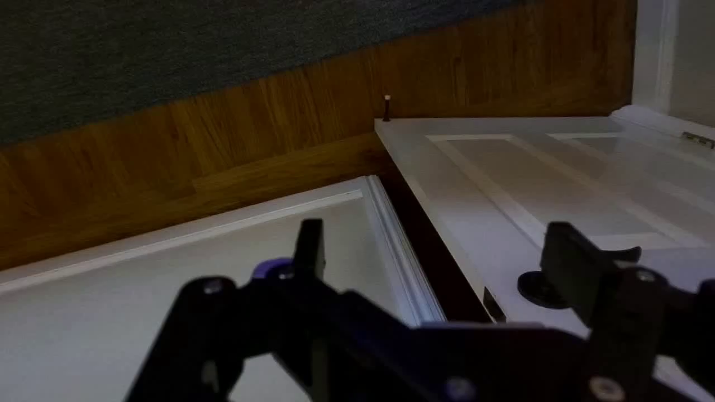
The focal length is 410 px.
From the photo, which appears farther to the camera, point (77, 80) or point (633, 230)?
point (77, 80)

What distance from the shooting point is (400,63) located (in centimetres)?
124.2

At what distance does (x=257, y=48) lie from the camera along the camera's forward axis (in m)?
1.169

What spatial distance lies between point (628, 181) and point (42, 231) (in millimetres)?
1663

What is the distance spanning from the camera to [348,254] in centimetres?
98.1

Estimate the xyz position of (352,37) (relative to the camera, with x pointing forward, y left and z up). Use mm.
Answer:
(1189, 20, 478)

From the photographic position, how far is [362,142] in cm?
133.2

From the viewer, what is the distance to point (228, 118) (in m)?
1.250

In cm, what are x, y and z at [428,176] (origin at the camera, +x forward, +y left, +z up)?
(83.0, -14.0, 5.3)

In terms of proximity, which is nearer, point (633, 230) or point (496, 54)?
point (633, 230)

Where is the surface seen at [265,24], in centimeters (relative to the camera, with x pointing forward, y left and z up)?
(114.5, 26.2, 49.6)

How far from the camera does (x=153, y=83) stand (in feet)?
3.854

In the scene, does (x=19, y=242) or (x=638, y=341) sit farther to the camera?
(x=19, y=242)

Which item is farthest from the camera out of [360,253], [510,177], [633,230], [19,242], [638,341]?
[19,242]

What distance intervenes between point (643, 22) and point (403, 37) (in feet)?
2.425

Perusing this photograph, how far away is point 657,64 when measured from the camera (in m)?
1.245

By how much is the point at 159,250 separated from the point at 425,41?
102.0 centimetres

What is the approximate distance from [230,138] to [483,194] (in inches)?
33.18

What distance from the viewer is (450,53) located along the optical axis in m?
1.248

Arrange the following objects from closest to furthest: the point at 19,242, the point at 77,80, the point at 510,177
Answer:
1. the point at 510,177
2. the point at 77,80
3. the point at 19,242

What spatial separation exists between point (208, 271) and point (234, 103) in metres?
0.509

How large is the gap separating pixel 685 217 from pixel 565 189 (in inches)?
7.25

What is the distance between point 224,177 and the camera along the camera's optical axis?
4.354ft
